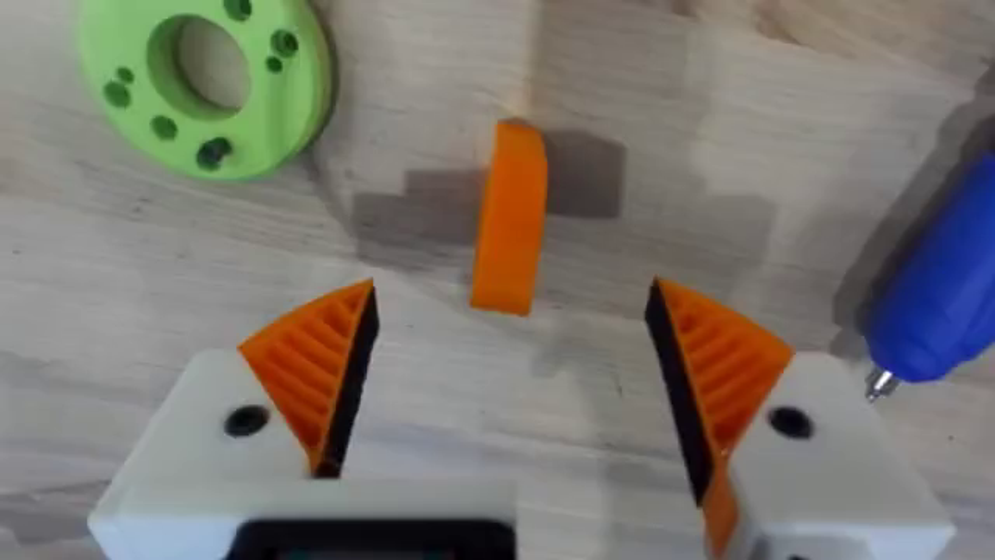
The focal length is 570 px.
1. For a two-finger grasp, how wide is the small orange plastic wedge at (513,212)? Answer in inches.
0.8
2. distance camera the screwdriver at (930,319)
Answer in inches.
9.4
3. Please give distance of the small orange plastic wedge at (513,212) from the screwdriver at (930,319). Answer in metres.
0.187
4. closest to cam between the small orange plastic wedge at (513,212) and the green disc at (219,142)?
small orange plastic wedge
